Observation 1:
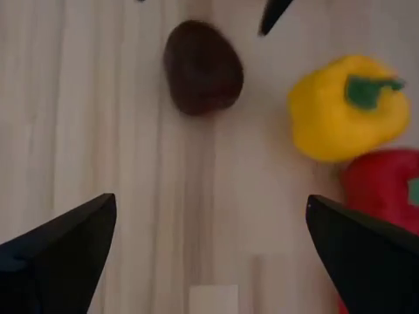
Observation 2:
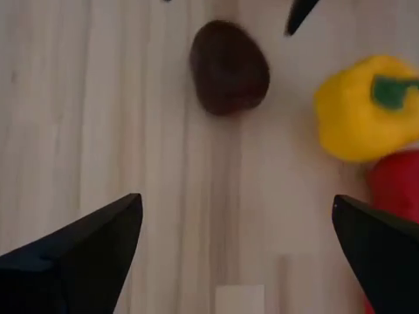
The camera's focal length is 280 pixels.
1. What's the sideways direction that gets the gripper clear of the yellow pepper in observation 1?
left
